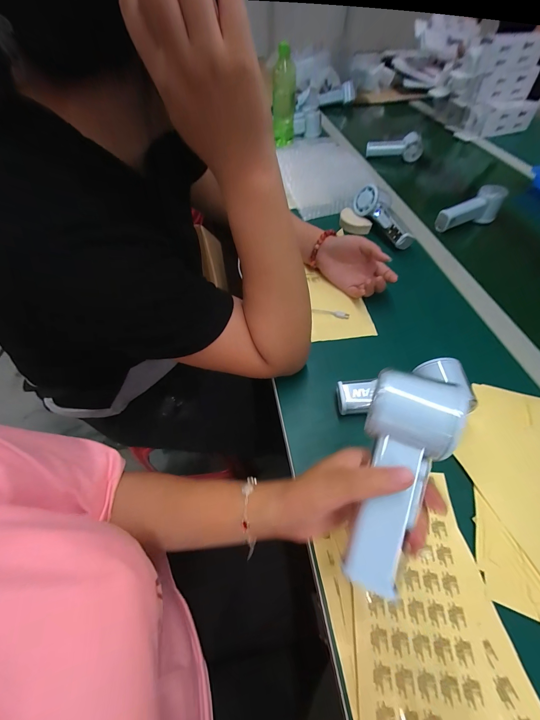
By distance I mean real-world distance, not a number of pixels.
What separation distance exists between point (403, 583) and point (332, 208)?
0.663m

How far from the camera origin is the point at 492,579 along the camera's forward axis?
0.849 feet

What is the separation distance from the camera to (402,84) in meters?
1.158

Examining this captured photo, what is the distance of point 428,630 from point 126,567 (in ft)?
0.826

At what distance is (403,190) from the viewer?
121.2cm

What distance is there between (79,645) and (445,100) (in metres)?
1.543

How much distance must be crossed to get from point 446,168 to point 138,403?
1.296m

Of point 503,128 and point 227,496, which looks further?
point 503,128

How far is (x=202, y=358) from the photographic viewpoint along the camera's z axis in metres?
0.322

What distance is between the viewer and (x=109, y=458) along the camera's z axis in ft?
1.010

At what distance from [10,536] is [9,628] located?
0.045 metres

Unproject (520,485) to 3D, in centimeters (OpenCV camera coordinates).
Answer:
(27.6, 13.8, 31.1)

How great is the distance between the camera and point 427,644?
232 mm

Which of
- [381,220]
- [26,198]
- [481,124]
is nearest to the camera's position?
[26,198]

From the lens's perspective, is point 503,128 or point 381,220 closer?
point 381,220

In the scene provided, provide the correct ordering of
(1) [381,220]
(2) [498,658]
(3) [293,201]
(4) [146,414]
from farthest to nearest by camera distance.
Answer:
(3) [293,201] → (1) [381,220] → (4) [146,414] → (2) [498,658]

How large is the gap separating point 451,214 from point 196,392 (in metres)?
0.626

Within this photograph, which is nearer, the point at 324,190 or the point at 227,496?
the point at 227,496

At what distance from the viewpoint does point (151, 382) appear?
0.499 m

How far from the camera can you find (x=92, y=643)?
167 millimetres

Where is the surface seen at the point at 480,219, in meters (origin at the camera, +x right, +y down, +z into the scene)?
(0.456, -0.306, 0.611)

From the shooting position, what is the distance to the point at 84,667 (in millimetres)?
159

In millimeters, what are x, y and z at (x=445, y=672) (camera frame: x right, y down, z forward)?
(139, 247, 223)
